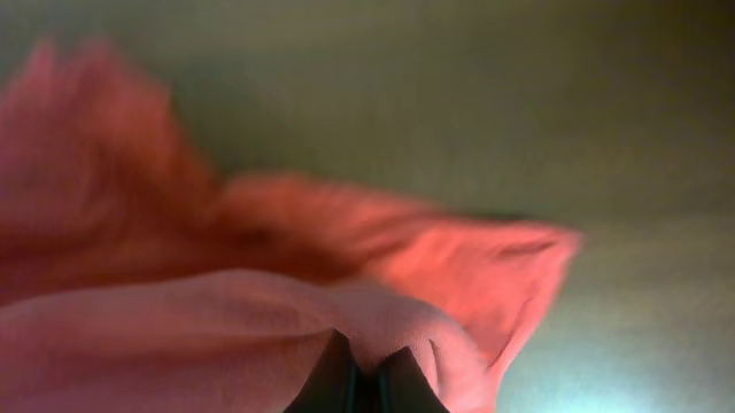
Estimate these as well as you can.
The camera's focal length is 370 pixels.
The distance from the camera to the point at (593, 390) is 34.1 cm.
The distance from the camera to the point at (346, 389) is 6.1 cm.
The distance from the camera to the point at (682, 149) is 38.9 cm.
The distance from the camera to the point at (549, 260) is 36.5 cm.
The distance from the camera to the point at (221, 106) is 41.3 cm.
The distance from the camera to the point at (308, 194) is 37.9 cm.
